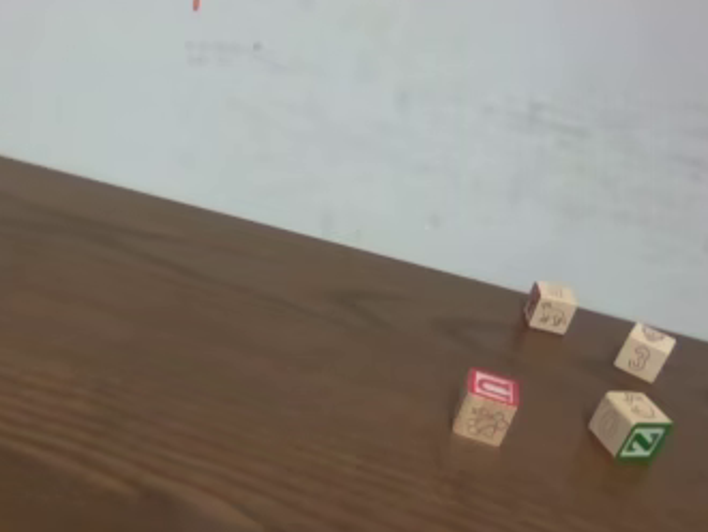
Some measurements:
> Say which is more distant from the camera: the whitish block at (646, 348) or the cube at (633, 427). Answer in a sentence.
The whitish block is more distant.
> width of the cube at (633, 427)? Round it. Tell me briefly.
About 5 centimetres.
